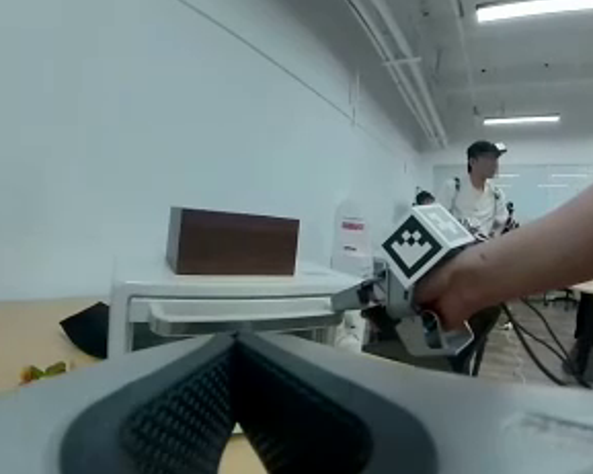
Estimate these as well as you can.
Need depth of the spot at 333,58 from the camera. About 101.0 in.
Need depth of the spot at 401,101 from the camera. About 175.1 in.
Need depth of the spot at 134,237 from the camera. About 45.8 in.
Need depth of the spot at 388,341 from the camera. About 52.0 in.
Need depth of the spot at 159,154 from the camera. About 47.8 in.
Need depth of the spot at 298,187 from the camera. About 87.0 in.
